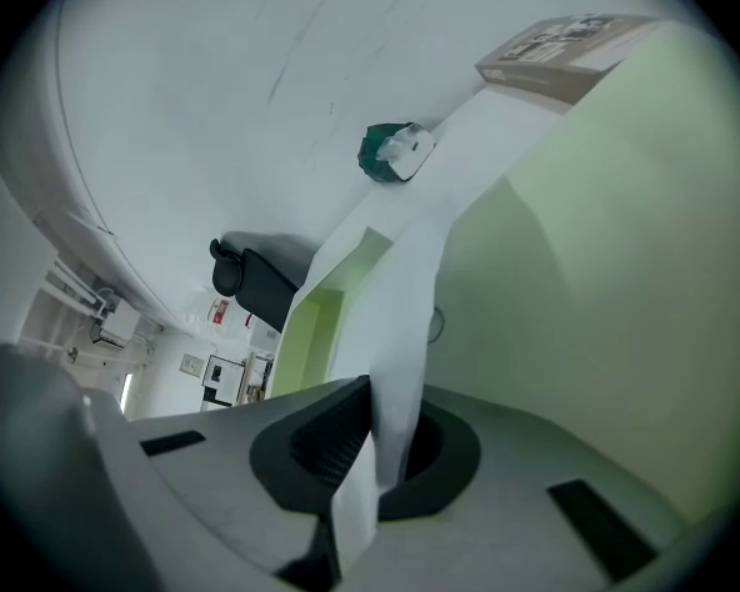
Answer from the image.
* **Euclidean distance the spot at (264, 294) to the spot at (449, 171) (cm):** 83.1
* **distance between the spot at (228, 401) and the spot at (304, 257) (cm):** 226.6
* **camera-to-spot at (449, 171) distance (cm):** 19.8
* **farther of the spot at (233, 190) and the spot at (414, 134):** spot at (233, 190)
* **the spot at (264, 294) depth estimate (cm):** 78.5
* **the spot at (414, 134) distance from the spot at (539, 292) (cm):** 28.1
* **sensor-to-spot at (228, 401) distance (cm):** 179.2
